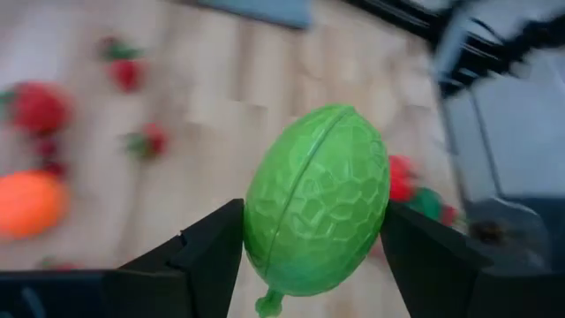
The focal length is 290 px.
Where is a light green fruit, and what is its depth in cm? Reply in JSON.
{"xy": [315, 199], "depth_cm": 8.4}
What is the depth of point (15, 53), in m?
0.28
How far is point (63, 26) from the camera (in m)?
0.31
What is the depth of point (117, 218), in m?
0.27
